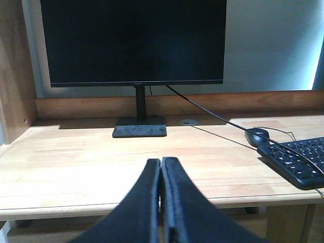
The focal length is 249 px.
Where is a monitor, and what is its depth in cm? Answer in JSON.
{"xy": [134, 41], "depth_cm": 78.3}
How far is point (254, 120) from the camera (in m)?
0.94
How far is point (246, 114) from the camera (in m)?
1.00
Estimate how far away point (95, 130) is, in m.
0.84
